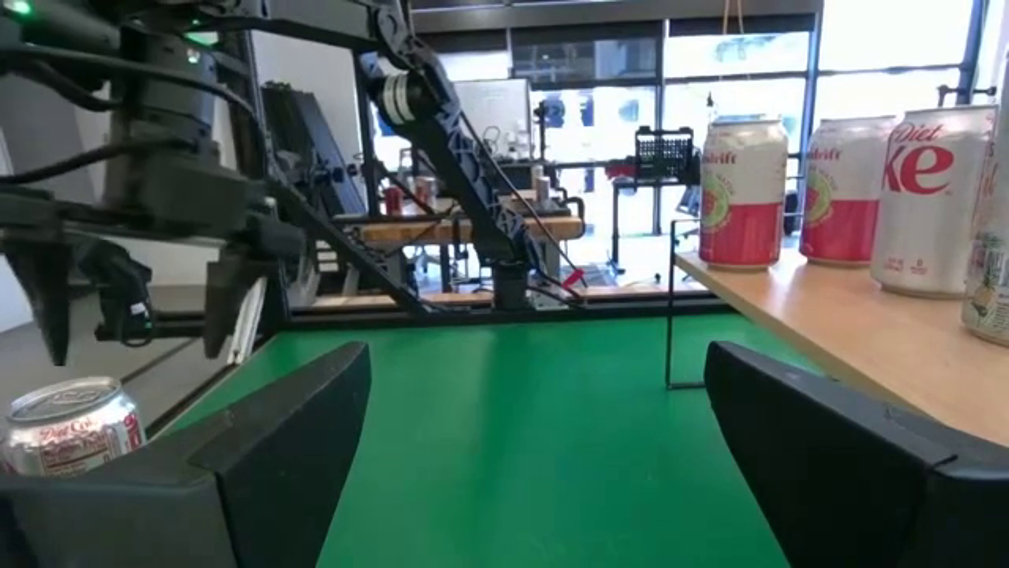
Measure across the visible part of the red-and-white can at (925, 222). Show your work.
True size ≈ 12.1 cm
Endpoints: (912, 293), (946, 109)
Size in pixels = √((946 − 912)² + (293 − 109)²) = 187 px
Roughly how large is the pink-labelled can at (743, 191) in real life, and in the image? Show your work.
True size ≈ 12.1 cm
Endpoints: (741, 269), (745, 122)
Size in pixels = √((745 − 741)² + (269 − 122)²) = 147 px
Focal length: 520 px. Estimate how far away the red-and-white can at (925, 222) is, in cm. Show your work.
Depth = focal length × true size ÷ size in pixels = 520 × 12.1 ÷ 187 = 33.6 cm
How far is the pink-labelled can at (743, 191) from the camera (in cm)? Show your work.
Depth = focal length × true size ÷ size in pixels = 520 × 12.1 ÷ 147 = 42.8 cm
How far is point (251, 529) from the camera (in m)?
0.065
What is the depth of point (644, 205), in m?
4.061
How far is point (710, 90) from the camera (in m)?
4.201
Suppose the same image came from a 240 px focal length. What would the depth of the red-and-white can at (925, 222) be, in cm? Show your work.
Depth = focal length × true size ÷ size in pixels = 240 × 12.1 ÷ 187 = 15.5 cm
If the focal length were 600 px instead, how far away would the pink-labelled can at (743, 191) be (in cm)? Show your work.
Depth = focal length × true size ÷ size in pixels = 600 × 12.1 ÷ 147 = 49.4 cm
